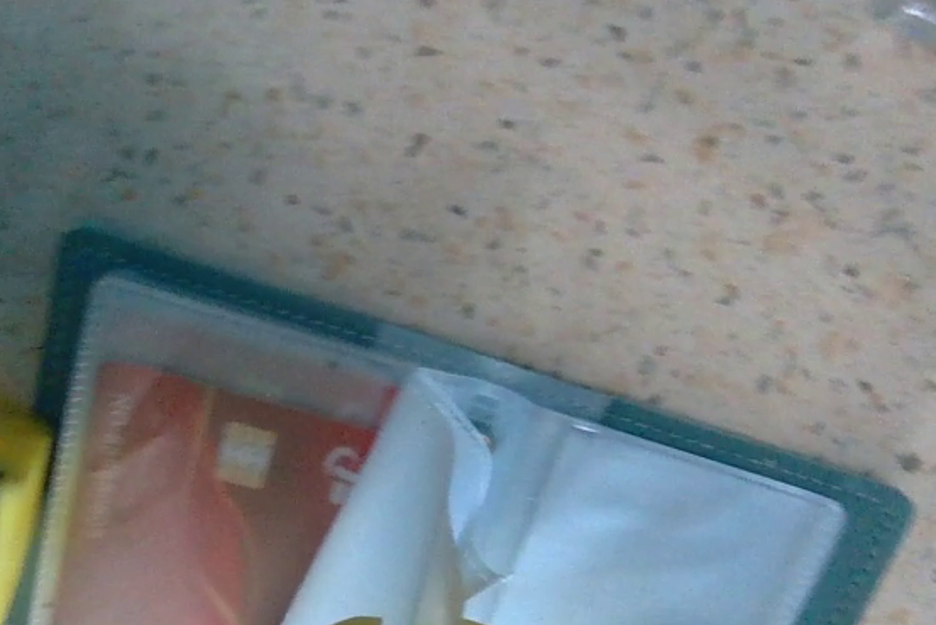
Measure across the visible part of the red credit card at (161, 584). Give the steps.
Physical size ≈ 4.3 cm
Opposite edges: (63, 558), (281, 616)
Apparent size = √((281 − 63)² + (616 − 558)²) = 226 px
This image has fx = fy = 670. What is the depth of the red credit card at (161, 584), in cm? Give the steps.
Distance from the camera = focal length × physical size / apparent size = 670 × 4.3 / 226 = 12.7 cm
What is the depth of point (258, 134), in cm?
11.2
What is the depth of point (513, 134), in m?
0.109
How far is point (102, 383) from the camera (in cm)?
12.2
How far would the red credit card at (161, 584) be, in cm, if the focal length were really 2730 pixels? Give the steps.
Distance from the camera = focal length × physical size / apparent size = 2730 × 4.3 / 226 = 51.9 cm
